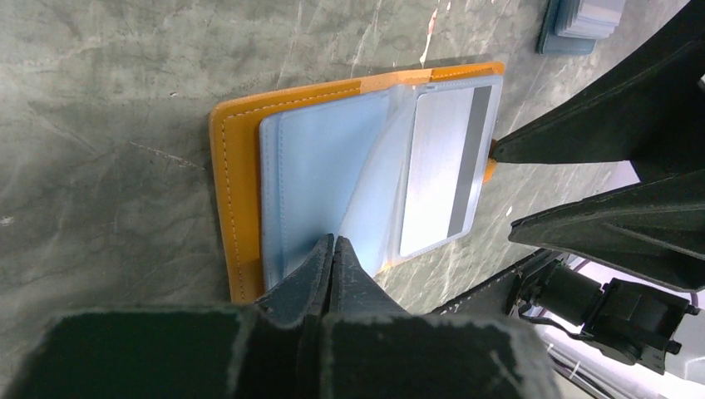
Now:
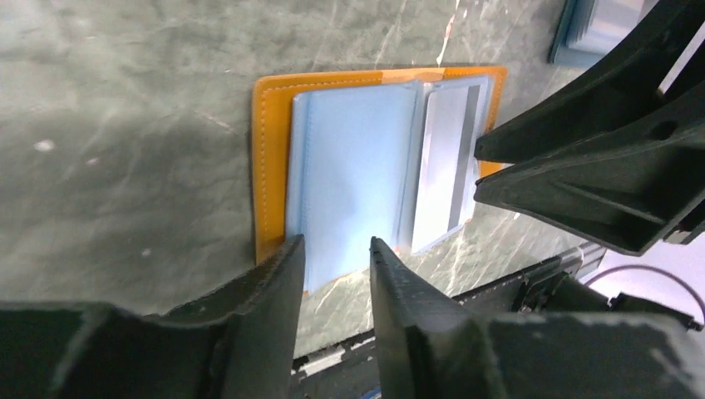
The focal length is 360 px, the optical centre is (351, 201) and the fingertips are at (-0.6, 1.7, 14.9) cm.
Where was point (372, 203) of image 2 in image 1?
[361, 224]
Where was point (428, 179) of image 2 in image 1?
[419, 187]
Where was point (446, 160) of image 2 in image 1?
[443, 165]
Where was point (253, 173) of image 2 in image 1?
[218, 208]
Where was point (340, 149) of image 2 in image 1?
[319, 173]
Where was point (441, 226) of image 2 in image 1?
[438, 234]
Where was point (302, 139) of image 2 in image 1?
[273, 169]
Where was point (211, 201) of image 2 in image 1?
[170, 245]
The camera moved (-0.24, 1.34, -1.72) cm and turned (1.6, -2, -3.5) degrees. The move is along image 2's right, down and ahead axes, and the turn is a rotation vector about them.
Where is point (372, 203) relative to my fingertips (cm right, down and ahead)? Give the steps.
Match in image 1: (361, 224)
Lens distortion: small
With the camera's turn undone = (361, 224) rotated by (-1.6, 2, 3.5) degrees = (372, 235)
Shift in y = 235 - 203 = 32 px
Pixels from centre = 235 - 201 = 34 px
Depth = (focal length * move down - pixels from centre * move ahead) / shift = (360 * 1.34 - 34 * (-1.72)) / 32 = (482.4 - (-58.48)) / 32 = 540.88 / 32 = 16.9 cm
Right of the camera = (x - centre x) * depth / focal length = (372 - 351) * 16.9 / 360 = 1.0 cm
Down from the camera = (y - centre y) * depth / focal length = (203 - 201) * 16.9 / 360 = 0.1 cm
From the fingertips = (right, down, depth) - fingertips = (1.0, 0.1, 16.9) - (-0.6, 1.7, 14.9) = (1.6, -1.6, 2.0) cm
Between the fingers? no
